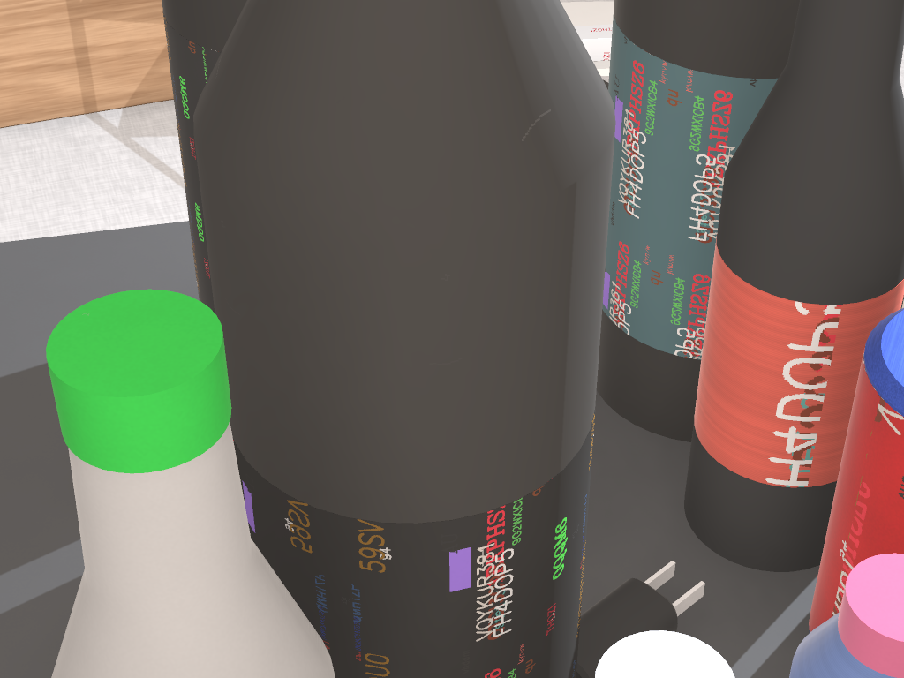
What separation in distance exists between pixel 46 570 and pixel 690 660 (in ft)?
0.923

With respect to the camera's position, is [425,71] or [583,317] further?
[583,317]

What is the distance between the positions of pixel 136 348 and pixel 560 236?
0.090 metres

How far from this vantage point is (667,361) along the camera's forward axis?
57.6 centimetres

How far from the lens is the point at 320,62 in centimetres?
29.3

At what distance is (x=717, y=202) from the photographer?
52.9 centimetres

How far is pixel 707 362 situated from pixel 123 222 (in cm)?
192.0

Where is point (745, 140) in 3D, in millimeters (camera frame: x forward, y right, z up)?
(475, 89, 60)

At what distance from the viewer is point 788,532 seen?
531 mm

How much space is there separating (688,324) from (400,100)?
290 mm

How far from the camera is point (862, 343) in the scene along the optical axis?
0.484 metres

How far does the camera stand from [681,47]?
501 millimetres

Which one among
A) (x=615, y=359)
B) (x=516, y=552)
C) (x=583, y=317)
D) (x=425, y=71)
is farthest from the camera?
(x=615, y=359)

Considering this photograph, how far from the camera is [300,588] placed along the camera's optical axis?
367 millimetres

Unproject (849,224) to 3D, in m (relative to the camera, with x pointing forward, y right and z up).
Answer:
(0.456, 0.115, 0.033)

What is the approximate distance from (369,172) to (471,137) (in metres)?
0.020

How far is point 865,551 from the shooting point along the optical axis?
18.21 inches

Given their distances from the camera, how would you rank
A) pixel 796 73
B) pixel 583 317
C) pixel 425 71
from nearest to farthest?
pixel 425 71 < pixel 583 317 < pixel 796 73

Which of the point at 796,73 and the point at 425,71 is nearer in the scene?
the point at 425,71

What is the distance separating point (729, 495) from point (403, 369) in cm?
24.3

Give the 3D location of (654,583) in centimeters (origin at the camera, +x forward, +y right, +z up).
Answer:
(52.5, 6.8, -8.2)

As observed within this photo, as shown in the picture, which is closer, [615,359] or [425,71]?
[425,71]

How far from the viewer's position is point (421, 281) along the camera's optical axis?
0.303 metres
